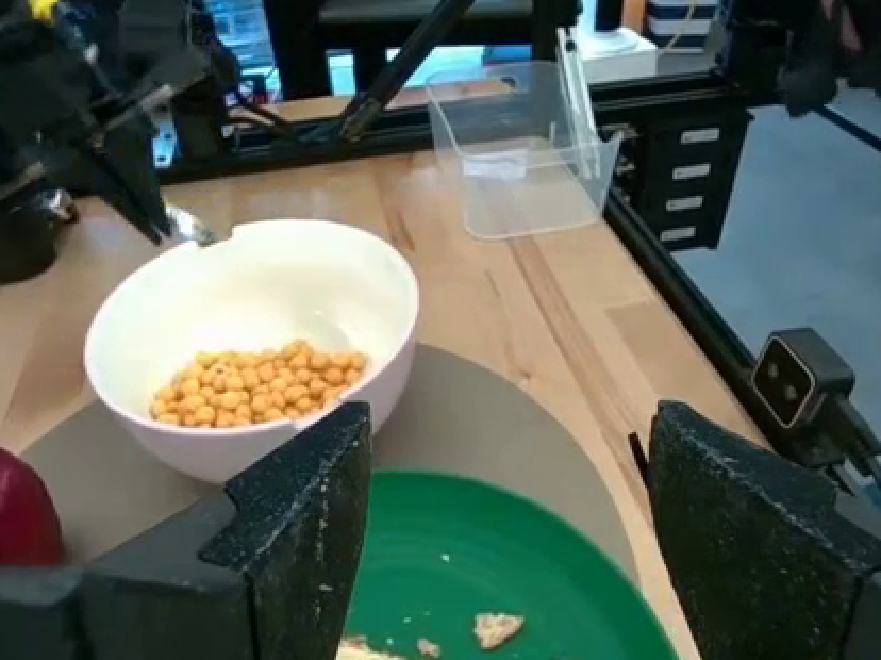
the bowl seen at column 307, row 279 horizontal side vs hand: Left
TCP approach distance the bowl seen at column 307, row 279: 13.4 in
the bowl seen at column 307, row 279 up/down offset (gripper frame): 3.3 in down
